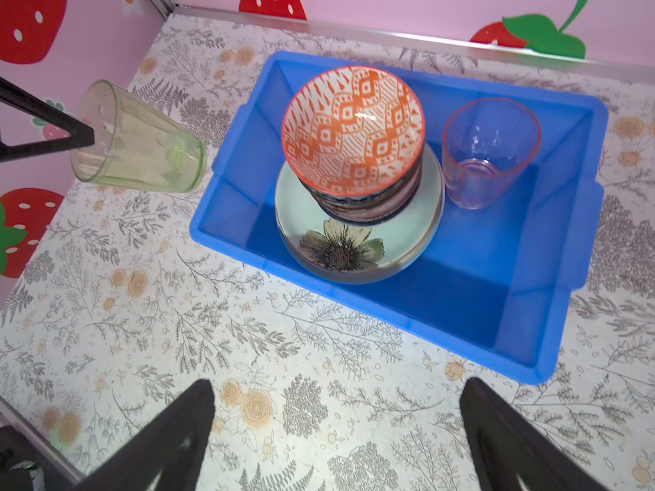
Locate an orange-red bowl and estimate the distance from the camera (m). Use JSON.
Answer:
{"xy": [352, 131], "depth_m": 0.273}

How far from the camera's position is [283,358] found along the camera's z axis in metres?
0.356

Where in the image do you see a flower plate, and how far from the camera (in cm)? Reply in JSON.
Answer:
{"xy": [331, 250], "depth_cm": 32.7}

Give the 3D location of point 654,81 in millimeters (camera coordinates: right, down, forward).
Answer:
(404, -190, 320)

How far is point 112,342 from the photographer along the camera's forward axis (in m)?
0.428

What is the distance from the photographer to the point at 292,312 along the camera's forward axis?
0.366 metres

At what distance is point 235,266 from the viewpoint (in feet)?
1.324

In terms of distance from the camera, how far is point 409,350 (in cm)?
32.0

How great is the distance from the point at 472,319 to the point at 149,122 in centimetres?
37.3

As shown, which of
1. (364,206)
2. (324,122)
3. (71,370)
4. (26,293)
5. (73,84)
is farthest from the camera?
(73,84)

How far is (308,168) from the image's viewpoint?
0.252 metres

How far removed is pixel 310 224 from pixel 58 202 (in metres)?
0.577

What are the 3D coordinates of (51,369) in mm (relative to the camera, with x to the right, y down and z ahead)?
(-424, 178, 446)

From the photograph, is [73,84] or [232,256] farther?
[73,84]

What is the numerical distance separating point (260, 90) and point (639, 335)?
18.95 inches

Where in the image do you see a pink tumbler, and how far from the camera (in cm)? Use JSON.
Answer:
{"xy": [489, 157], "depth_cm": 31.3}

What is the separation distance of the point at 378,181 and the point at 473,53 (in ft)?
1.004

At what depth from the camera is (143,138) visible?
24.9cm

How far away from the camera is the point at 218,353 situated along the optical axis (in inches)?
14.96

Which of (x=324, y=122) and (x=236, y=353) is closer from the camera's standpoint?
(x=324, y=122)
